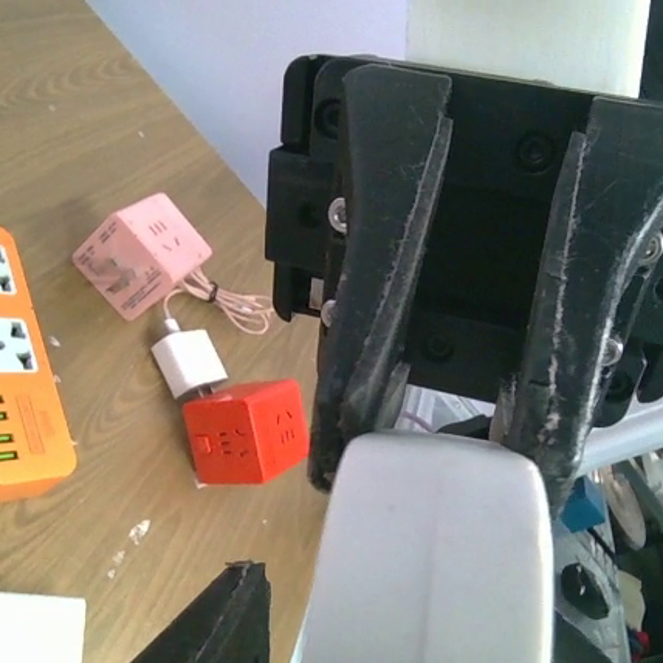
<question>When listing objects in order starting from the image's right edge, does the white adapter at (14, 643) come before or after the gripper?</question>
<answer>After.</answer>
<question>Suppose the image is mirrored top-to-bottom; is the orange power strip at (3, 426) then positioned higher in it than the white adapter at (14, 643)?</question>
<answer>No.</answer>
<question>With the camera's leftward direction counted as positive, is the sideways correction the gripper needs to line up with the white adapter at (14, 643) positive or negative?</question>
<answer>Positive.</answer>
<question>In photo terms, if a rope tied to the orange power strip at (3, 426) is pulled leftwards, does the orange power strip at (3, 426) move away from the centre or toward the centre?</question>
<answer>Away from the centre.</answer>
